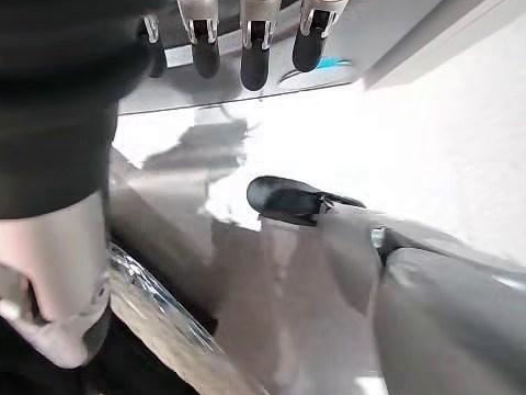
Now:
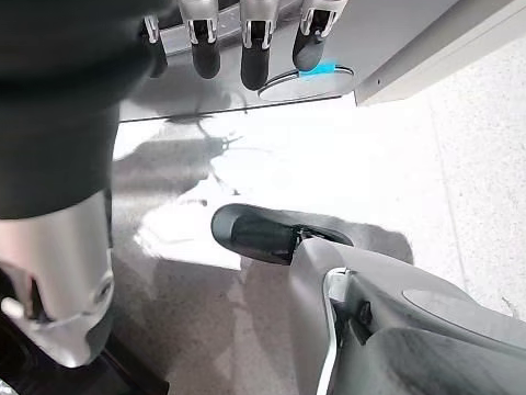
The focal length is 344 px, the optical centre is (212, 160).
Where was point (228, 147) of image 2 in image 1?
[249, 131]
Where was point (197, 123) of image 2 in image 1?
[222, 110]
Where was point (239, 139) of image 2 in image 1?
[259, 125]
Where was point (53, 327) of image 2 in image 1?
on the gripper
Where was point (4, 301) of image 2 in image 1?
on the gripper
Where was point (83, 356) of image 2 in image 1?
on the gripper
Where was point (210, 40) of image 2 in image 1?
on the gripper
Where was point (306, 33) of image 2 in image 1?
on the gripper
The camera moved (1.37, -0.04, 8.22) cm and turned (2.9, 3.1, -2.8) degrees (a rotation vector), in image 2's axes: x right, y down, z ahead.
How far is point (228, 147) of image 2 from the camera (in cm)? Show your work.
In image 1: (249, 131)
Lens distortion: small
With the camera's turn undone = (249, 131) rotated by (-2.9, -3.1, 2.8) degrees = (231, 150)
Parallax in x = 231 - 228 = 3 px, too small to triangulate
Depth by eye ≈ 55.4 cm
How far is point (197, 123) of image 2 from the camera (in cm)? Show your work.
In image 1: (222, 110)
Lens distortion: small
With the camera's turn undone = (222, 110) rotated by (-2.9, -3.1, 2.8) degrees = (205, 128)
Parallax in x = 205 - 197 = 8 px, too small to triangulate
Depth by eye ≈ 56.7 cm
